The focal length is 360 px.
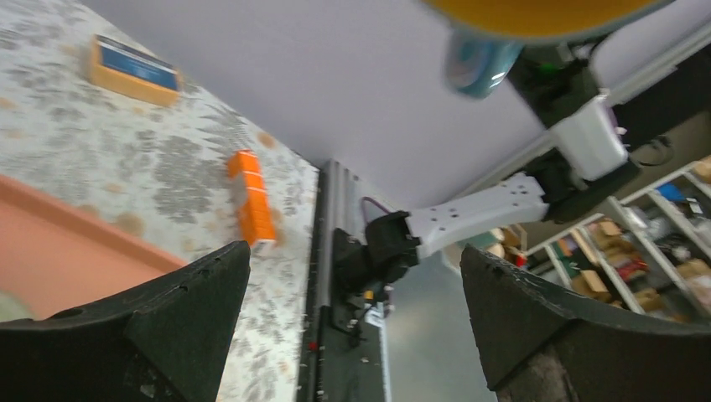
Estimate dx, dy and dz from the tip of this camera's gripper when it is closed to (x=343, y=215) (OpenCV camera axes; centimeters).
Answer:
(-2.5, 0.2, 55.9)

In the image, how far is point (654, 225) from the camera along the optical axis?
3.31m

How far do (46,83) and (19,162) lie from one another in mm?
127

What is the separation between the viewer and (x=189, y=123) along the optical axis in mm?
553

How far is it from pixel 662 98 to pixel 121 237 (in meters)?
1.04

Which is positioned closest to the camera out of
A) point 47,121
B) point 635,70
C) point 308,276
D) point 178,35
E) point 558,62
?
point 558,62

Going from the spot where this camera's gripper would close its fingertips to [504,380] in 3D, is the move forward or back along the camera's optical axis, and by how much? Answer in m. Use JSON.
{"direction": "back", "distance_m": 0.046}

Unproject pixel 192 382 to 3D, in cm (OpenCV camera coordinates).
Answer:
(-4.6, 4.9, 9.9)

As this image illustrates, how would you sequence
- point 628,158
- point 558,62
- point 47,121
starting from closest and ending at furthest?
1. point 558,62
2. point 47,121
3. point 628,158

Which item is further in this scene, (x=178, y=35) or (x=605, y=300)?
(x=605, y=300)

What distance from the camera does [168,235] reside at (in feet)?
1.37

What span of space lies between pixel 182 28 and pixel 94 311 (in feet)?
2.26

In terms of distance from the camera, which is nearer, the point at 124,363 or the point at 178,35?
the point at 124,363

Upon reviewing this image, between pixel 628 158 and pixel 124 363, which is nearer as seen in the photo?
pixel 124 363

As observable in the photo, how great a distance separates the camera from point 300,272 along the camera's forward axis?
540 mm

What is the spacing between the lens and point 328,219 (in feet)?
2.17

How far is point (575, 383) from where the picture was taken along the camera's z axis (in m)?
0.07

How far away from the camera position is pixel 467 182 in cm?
87.7

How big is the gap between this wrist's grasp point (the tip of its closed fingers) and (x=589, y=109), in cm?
33.1

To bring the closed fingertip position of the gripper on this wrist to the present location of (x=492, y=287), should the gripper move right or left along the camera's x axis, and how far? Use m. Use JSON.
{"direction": "right", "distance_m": 0.045}

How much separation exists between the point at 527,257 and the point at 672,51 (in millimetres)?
3828

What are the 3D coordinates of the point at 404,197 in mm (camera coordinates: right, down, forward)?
(118, -19, 902)

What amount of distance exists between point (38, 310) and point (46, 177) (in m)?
0.15

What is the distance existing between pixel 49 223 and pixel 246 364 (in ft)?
0.77

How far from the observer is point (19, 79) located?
39.8 cm

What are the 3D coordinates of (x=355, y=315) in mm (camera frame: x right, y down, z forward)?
(-2, 170, 554)

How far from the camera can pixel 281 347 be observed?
44.1cm
